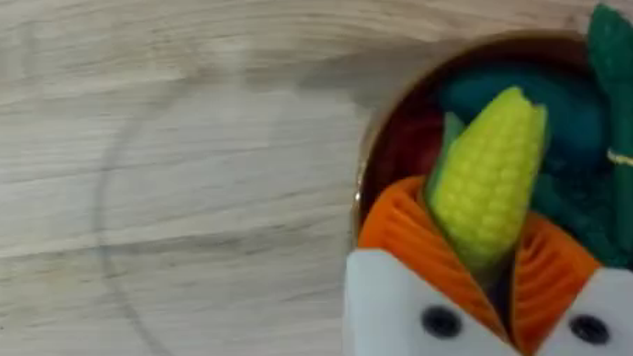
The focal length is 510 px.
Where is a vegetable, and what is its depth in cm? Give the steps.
Pixel: (490, 171)
Edge pixels: (436, 163), (530, 196)
Span in the image = √((530 − 436)² + (196 − 163)²) = 100 px
Physical span ≈ 3.3 cm
Distance = focal length × physical span / span in the image = 510 × 3.3 / 100 = 16.8 cm
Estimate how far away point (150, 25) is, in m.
0.319
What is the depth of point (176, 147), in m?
0.317
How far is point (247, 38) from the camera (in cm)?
31.3
